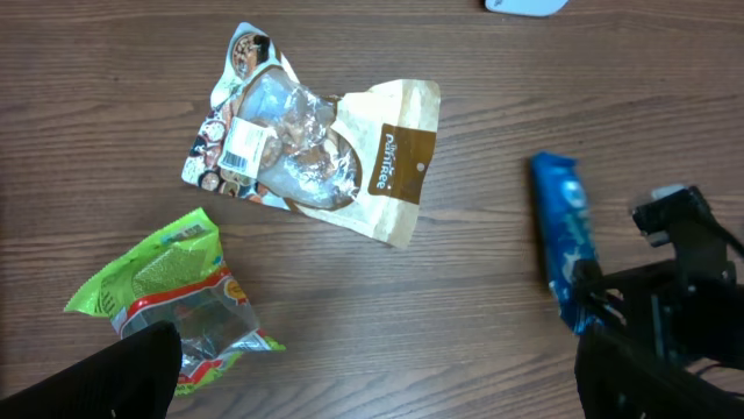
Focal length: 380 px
Measured from the camera, the snack bag at pixel (323, 157) is 35.5 cm away.
For the fingers to line up with the white barcode label at pixel (238, 161), the hand should shift 12.3 cm left.
With respect to the gripper tips, the lateral displacement of the snack bag at pixel (323, 157) is 4.7 cm left.
